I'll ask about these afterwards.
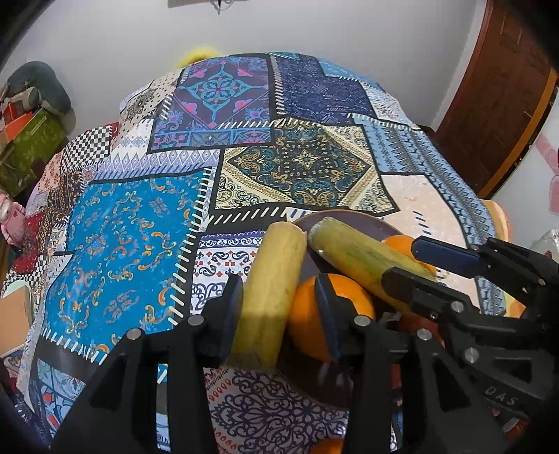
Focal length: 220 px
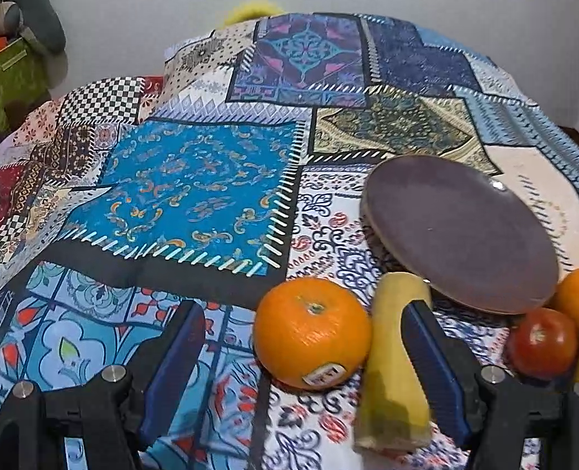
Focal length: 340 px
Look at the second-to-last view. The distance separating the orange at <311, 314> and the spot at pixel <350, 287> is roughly 3.4 centimetres.
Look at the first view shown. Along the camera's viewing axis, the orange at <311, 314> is 12.2 centimetres out.
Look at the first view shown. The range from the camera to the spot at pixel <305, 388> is 11.4 centimetres.
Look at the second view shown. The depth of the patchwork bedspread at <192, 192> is 29.6 centimetres.
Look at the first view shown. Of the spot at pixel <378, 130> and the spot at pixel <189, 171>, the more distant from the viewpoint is the spot at pixel <378, 130>.
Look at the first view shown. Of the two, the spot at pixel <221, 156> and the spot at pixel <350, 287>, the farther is the spot at pixel <221, 156>.
